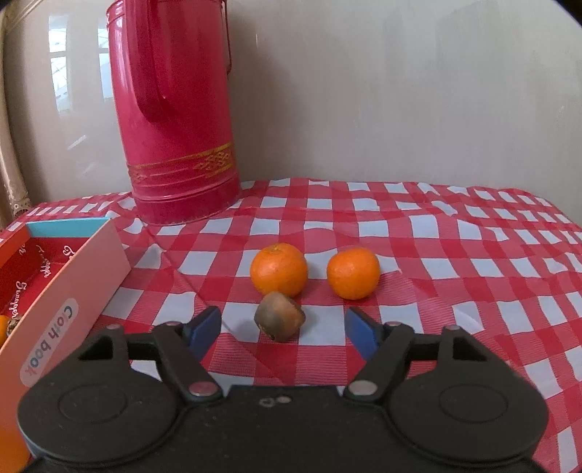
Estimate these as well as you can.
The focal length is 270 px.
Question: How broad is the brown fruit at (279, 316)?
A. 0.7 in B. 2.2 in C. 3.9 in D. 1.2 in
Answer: D

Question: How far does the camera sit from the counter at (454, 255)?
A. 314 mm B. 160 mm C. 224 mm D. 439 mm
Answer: C

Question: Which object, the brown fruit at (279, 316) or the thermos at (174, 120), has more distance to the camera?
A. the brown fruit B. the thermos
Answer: B

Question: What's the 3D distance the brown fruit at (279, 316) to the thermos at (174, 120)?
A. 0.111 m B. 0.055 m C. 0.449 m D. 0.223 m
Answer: D

